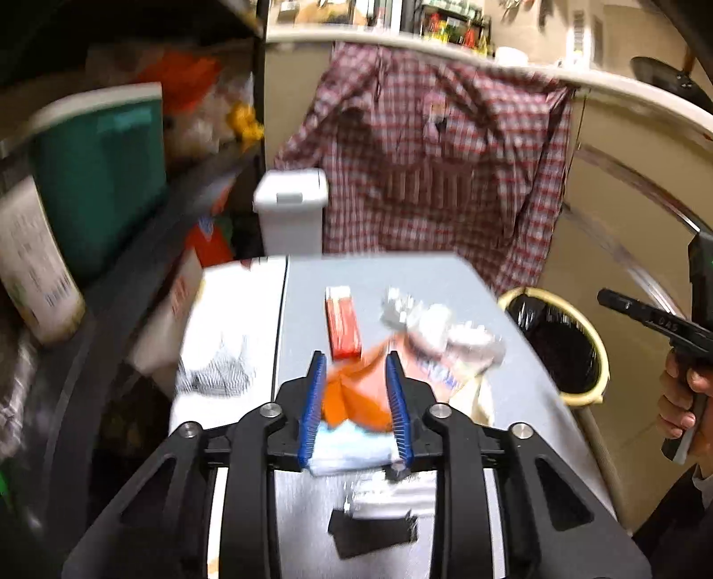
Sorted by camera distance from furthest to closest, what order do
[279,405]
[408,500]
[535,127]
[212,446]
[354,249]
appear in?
[354,249], [535,127], [408,500], [279,405], [212,446]

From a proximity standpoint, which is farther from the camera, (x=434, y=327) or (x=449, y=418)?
(x=434, y=327)

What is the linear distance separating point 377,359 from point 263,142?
76.6 centimetres

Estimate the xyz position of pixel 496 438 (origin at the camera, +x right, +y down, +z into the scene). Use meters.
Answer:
(0.040, 0.043, 0.063)

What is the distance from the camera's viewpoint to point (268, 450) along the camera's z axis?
6.5 cm

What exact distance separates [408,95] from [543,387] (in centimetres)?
84.6

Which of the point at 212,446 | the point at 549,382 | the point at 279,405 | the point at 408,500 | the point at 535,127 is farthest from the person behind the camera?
the point at 535,127

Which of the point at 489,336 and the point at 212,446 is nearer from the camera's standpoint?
the point at 212,446

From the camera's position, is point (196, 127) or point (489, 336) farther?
point (196, 127)

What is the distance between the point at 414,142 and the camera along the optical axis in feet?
2.558

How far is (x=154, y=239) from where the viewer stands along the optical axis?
8.94 inches

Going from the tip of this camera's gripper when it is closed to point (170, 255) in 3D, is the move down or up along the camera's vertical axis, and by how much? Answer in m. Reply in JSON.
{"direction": "up", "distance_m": 0.073}

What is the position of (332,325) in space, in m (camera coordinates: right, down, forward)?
(-0.030, 0.044, 0.336)

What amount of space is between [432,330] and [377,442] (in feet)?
0.470

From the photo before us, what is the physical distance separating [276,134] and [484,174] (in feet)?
2.101

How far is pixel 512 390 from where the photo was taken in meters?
0.298

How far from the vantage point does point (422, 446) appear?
0.206 feet

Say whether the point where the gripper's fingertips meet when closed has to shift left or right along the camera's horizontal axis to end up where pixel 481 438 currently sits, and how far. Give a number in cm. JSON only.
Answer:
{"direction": "right", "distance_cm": 3.5}

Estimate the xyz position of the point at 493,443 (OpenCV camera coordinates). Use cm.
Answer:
(3.8, 4.3, 6.1)

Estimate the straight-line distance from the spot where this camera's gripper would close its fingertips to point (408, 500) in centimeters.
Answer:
18.1

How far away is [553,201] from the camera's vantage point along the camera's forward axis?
0.581 metres

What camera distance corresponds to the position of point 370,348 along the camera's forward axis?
0.344 meters

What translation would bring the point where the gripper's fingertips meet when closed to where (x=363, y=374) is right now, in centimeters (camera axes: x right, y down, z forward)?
(0.8, 5.0, 13.5)

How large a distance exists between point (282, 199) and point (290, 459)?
2.119 feet

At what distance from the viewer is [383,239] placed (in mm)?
1026

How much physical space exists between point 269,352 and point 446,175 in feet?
2.444

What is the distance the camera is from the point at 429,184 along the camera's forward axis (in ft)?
2.769
